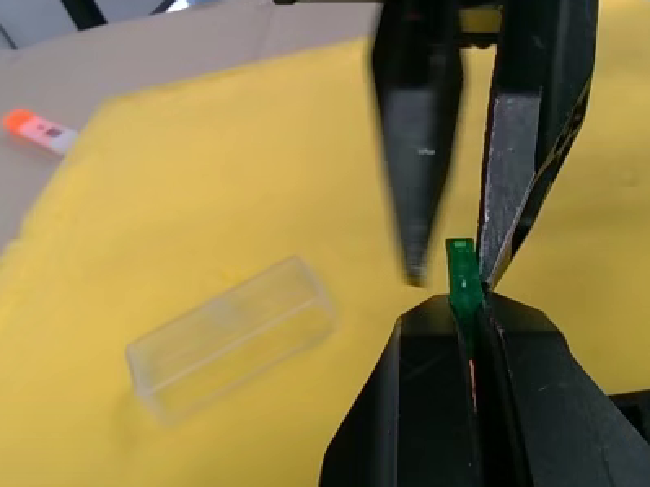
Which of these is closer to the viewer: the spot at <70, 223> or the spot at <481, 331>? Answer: the spot at <481, 331>
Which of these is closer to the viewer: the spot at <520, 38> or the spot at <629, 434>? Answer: the spot at <629, 434>
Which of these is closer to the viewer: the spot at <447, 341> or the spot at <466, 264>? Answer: the spot at <447, 341>
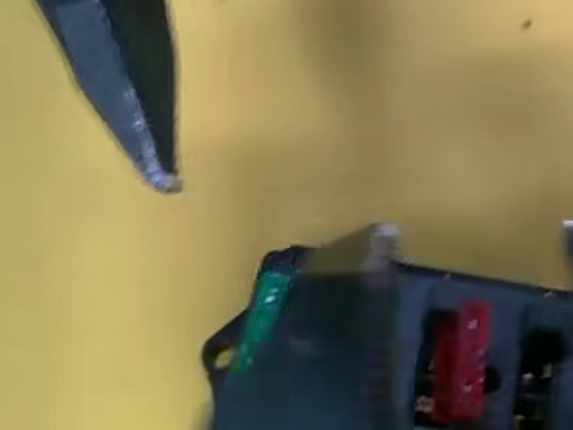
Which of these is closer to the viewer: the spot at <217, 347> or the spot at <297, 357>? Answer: the spot at <297, 357>
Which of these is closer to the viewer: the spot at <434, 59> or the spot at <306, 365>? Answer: the spot at <306, 365>
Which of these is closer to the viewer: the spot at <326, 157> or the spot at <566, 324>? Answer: the spot at <566, 324>
